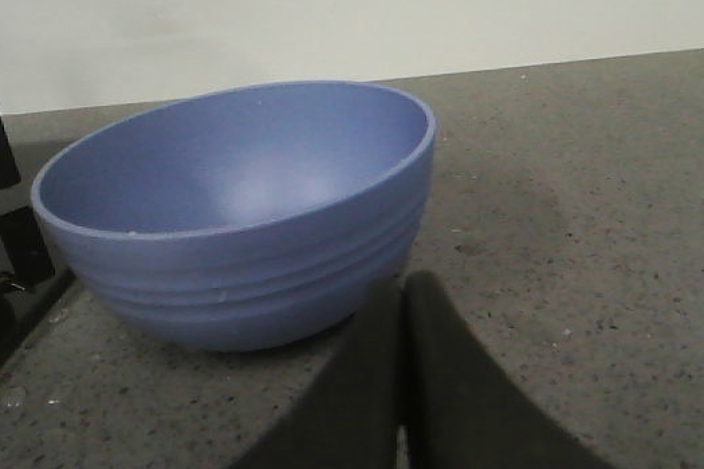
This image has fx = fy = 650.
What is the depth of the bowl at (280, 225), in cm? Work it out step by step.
Actual size ≈ 12.0 cm
Edge pixels: (62, 252), (428, 186)
Size in the image = √((428 − 62)² + (252 − 186)²) = 372 px
Distance = focal length × actual size / size in the image = 650 × 12.0 / 372 = 21.0 cm
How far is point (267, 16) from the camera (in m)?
0.564
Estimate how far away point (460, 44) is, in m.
0.573
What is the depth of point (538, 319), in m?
0.250
